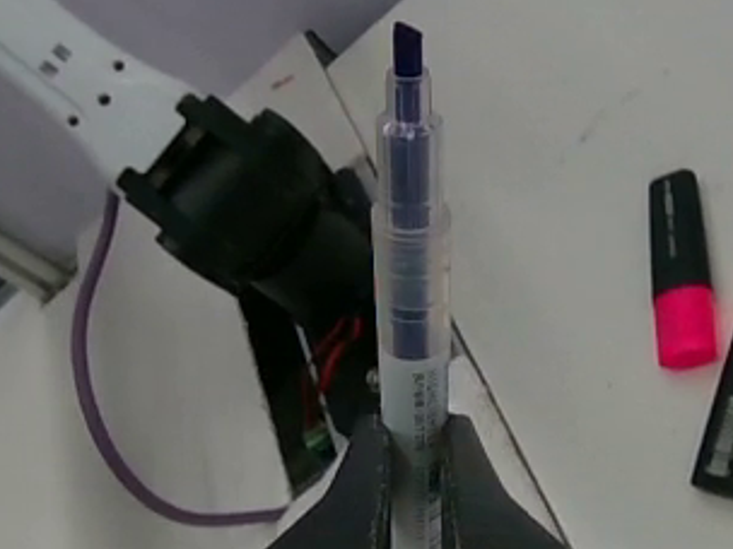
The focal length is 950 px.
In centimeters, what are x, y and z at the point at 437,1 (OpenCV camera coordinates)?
(5.2, -19.9, 69.5)

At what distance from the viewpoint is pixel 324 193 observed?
0.512m

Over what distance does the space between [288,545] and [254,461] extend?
1.538ft

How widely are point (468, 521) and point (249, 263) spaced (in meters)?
0.393

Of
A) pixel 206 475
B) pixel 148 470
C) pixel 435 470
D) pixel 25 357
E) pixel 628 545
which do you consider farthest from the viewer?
pixel 25 357

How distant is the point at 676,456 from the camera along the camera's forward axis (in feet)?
1.259

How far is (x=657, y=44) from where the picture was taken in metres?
0.521

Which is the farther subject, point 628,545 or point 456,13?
point 456,13

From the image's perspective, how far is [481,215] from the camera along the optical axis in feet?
1.773

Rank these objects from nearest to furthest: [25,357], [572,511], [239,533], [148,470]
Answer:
[572,511]
[239,533]
[148,470]
[25,357]

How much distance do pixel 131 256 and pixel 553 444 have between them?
0.455 meters

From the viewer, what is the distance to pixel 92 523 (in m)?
0.617

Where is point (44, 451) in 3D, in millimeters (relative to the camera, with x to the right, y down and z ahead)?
(-234, 130, 703)

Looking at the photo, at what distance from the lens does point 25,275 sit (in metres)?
0.818

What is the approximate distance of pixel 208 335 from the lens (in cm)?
64.8

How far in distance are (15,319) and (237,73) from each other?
0.291 m

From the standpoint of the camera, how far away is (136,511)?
0.595 m

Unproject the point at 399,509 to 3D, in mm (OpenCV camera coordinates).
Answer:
(5, 34, 136)

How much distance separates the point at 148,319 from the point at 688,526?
45.5 centimetres

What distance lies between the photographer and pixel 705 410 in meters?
0.386

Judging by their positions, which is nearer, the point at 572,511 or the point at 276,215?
the point at 572,511

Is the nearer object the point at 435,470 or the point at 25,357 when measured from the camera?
the point at 435,470

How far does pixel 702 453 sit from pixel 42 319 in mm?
605
